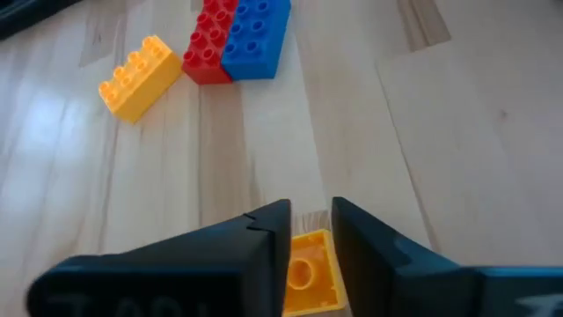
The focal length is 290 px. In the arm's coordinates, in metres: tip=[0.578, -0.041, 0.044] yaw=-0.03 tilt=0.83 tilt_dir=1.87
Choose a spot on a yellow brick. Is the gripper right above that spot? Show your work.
Yellow brick: pixel (310, 273)
Where the gripper would land: (331, 229)
Offset right in the image ≈ -0.010 m
Offset up in the image ≈ -0.021 m
Image right, in the arm's axes = (cos(yaw), sin(yaw)) = (cos(-0.03), sin(-0.03)) = (1.000, -0.030)
Image up, in the arm's axes = (-sin(yaw), cos(yaw)) = (0.030, 1.000)
Move = offset right · image right + offset up · image up = -0.010 · (1.000, -0.030) + (-0.021) · (0.030, 1.000) = (-0.011, -0.021) m
New position = tip + move = (0.578, -0.041) + (-0.011, -0.021) = (0.567, -0.062) m
Length of the move = √((-0.011)² + (-0.021)²) = 0.024 m
Lined up (within 0.02 m)? 0.024 ≥ 0.02, so no
